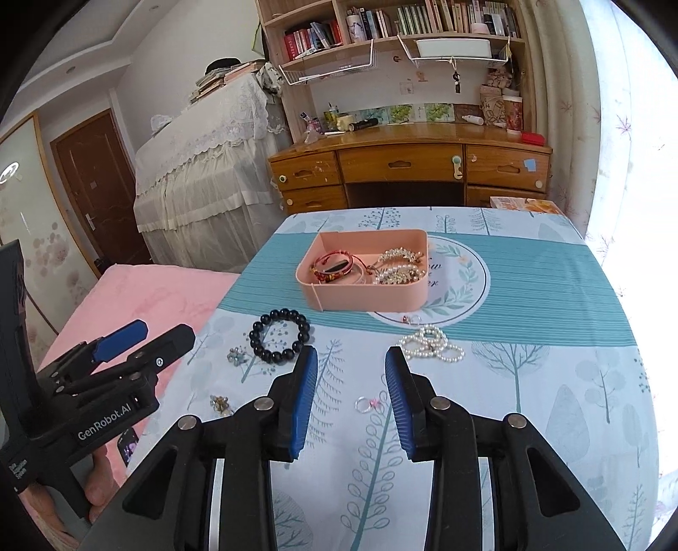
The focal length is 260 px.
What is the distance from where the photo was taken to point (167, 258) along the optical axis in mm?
2030

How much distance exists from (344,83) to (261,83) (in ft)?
1.770

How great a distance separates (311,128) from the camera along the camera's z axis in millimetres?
1356

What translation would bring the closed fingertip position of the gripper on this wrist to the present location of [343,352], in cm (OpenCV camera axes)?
(-1.1, 5.0, 22.7)

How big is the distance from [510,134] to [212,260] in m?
2.112

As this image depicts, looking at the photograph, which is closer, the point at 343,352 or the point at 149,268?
the point at 343,352

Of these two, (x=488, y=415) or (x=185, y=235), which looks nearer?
(x=488, y=415)

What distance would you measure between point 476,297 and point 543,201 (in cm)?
80.2

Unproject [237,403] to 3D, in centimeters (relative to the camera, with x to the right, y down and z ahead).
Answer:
(-15.4, 15.5, 30.9)

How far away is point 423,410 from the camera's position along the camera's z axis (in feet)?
0.244

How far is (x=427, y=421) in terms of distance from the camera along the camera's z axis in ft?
0.239

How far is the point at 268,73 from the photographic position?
1087mm

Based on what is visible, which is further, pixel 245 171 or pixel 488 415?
pixel 245 171

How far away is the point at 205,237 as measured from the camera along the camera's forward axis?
1.665 metres

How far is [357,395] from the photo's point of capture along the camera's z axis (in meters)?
0.304

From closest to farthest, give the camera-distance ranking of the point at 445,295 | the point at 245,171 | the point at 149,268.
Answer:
1. the point at 445,295
2. the point at 149,268
3. the point at 245,171

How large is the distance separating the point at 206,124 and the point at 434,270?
5.699ft

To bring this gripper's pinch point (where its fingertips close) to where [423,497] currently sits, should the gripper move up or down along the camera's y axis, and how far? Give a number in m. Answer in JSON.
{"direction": "down", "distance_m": 0.172}

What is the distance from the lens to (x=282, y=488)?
8.87 inches

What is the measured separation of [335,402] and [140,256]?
3794mm

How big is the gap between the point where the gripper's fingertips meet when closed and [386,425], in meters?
0.185

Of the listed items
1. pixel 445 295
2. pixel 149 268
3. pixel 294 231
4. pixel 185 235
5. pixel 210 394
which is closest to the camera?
pixel 210 394

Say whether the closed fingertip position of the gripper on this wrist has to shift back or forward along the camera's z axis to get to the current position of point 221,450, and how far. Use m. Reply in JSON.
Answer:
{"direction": "back", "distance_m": 0.066}

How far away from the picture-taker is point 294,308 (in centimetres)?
44.5

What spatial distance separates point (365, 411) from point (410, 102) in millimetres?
1696

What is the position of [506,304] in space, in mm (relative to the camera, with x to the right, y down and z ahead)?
(242, 22, 352)

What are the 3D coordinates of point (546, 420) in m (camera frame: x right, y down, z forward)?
(0.229, 0.151, 0.211)
